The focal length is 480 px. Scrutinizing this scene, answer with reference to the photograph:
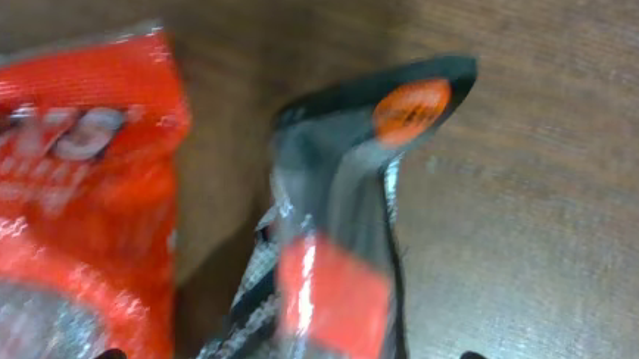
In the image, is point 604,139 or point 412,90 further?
point 604,139

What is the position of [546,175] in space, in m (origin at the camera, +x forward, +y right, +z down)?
(0.148, 0.068, -0.001)

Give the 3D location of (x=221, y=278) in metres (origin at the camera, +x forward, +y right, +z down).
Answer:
(0.156, -0.033, 0.033)

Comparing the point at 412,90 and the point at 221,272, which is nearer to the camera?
the point at 412,90

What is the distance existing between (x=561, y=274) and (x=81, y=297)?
0.469 ft

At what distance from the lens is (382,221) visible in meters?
0.13

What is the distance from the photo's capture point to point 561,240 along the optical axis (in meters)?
0.15

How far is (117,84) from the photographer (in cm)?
11.7

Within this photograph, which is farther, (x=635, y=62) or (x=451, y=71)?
(x=635, y=62)

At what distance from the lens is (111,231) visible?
127 millimetres

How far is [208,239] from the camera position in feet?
0.51

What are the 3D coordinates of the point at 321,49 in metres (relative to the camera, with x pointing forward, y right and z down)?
(0.144, 0.000, -0.039)

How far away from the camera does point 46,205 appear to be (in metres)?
0.12

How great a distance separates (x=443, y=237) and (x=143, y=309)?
0.09 meters

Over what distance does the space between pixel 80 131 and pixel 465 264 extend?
0.392 feet

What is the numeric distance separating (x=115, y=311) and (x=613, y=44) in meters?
0.16

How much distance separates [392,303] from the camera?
0.14 meters

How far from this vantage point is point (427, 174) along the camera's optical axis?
14.9 cm

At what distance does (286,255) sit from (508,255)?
0.08 meters

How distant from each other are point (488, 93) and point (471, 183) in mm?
27

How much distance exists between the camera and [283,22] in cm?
14.4
